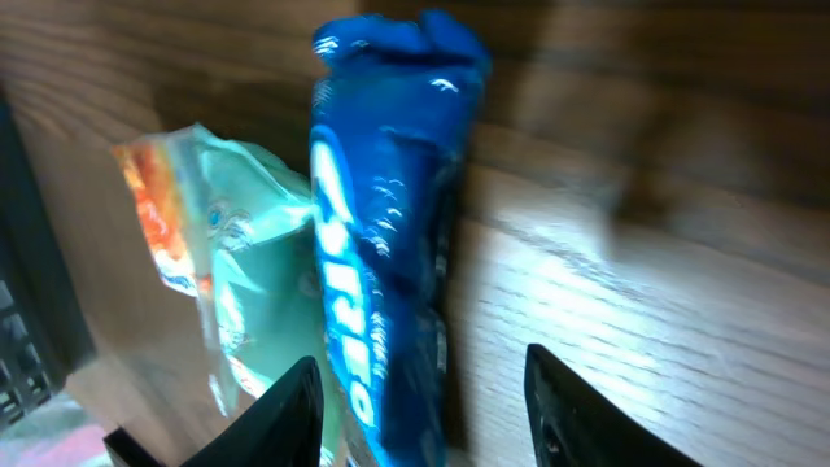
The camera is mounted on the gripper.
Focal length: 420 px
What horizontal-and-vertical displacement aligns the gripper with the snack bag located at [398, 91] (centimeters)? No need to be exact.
left: 0 cm; up: 6 cm

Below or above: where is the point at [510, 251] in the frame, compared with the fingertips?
above

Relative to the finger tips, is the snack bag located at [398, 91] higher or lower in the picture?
higher

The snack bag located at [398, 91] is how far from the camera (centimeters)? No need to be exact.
about 10 cm

